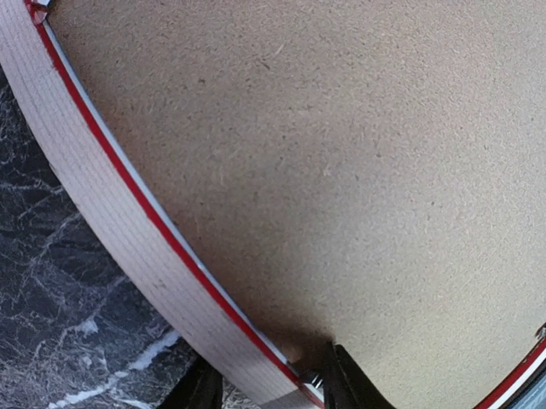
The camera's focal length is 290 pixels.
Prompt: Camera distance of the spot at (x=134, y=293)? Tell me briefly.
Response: It's roughly 92 mm from the lens.

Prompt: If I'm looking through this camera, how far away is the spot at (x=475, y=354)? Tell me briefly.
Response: 104 mm from the camera.

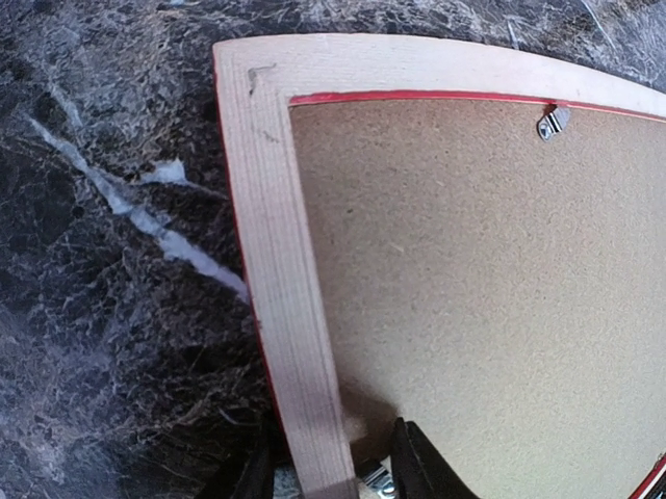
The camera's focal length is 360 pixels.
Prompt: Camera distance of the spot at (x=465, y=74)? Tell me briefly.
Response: It's roughly 97 mm from the lens.

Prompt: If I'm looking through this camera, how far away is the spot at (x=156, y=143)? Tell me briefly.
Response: 83 mm from the camera.

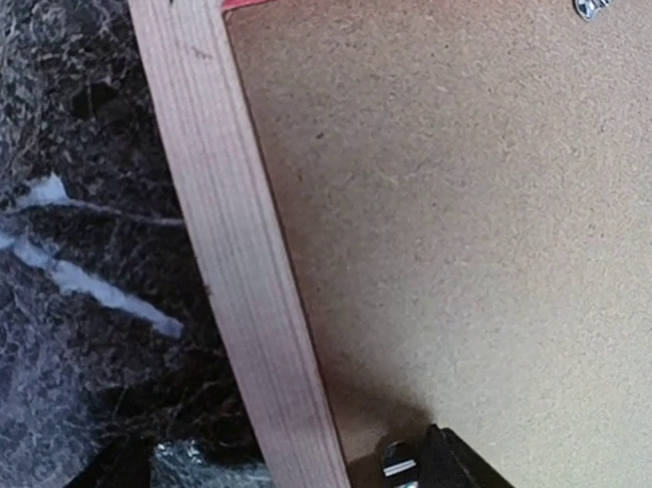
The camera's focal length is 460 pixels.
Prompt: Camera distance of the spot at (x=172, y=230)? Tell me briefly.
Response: It's roughly 91 mm from the lens.

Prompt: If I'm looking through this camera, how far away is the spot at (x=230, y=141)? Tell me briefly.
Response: 78 mm from the camera.

